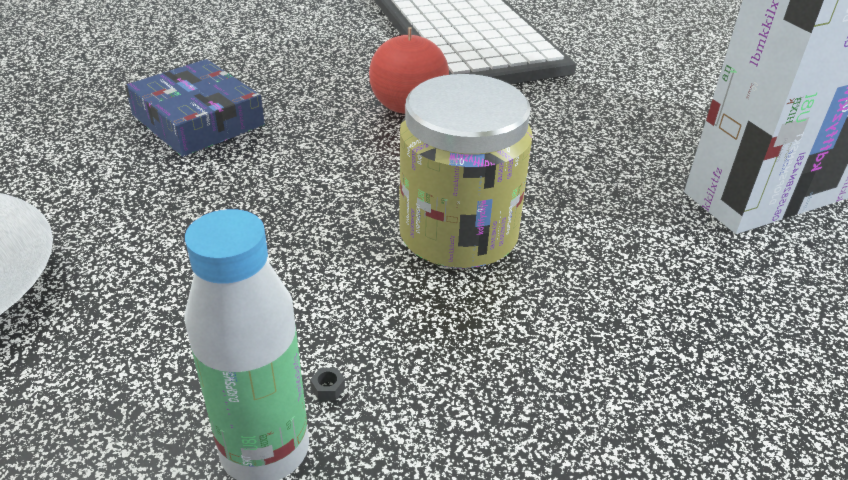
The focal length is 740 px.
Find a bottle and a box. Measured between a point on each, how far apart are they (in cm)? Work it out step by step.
Bottle: pixel (245, 348), depth ≈ 29.6 cm
Box: pixel (195, 106), depth ≈ 57.7 cm
Difference across the image ≈ 18.2 cm
Depth difference = 57.7 − 29.6 = 28.1 cm
Distance = √(difference across the image² + depth difference²) = √(18.2² + 28.1²) = 33.5 cm
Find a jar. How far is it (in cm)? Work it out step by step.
Position in the image: (463, 169)
Edges: (464, 268), (466, 74)
Size in the image = √((466 − 464)² + (268 − 74)²) = 194 px
Physical size ≈ 12.2 cm
Depth = focal length × physical size ÷ size in the image = 740 × 12.2 ÷ 194 = 46.5 cm
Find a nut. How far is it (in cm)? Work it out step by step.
Position in the image: (330, 390)
Edges: (311, 384), (344, 384)
Size in the image = 344 − 311 = 33 px
Physical size ≈ 1.8 cm
Depth = focal length × physical size ÷ size in the image = 740 × 1.8 ÷ 33 = 40.4 cm
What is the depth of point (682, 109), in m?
0.653
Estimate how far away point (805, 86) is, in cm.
44.9
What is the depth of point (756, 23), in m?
0.455
